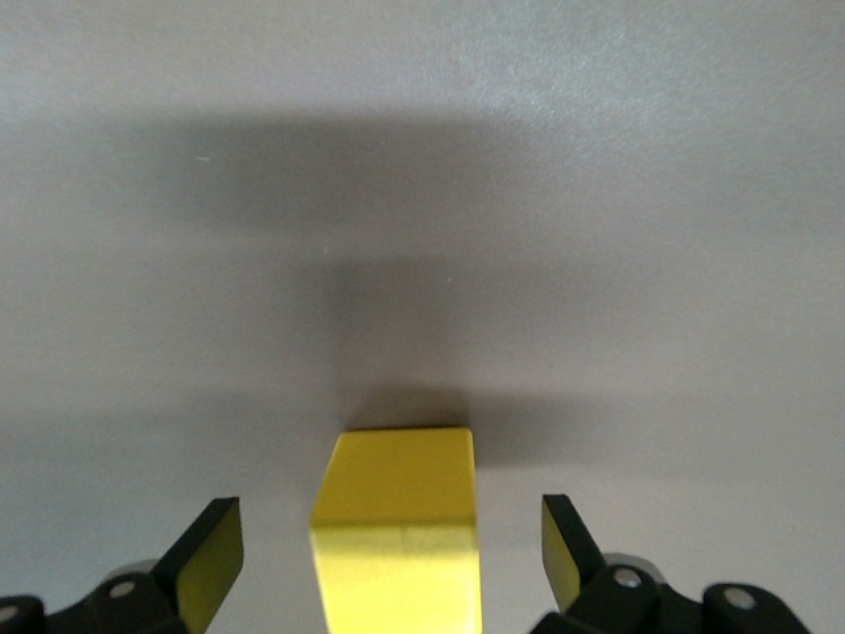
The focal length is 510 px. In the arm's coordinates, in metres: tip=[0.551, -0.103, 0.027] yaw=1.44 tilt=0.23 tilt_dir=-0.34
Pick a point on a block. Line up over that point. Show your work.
Block: at (398, 542)
Spot straight below the gripper: (392, 505)
Gap right in the image ≈ 0.004 m
Gap up in the image ≈ 0.006 m (measured parallel to the ground, though from here the point appears below the landing spot)
Image right, in the arm's axes = (cos(yaw), sin(yaw)) = (cos(1.44), sin(1.44)) = (0.130, 0.991)
Image up, in the arm's axes = (-sin(yaw), cos(yaw)) = (-0.991, 0.130)
Move = gap right * image right + gap up * image up = 0.004 * (0.130, 0.991) + 0.006 * (-0.991, 0.130) = (-0.005, 0.005) m
New position = tip + move = (0.551, -0.103) + (-0.005, 0.005) = (0.546, -0.098) m
Distance to move = sqrt((-0.005)^2 + 0.005^2) = 0.007 m
Already lined up (within 0.02 m)? 0.007 < 0.02, so yes
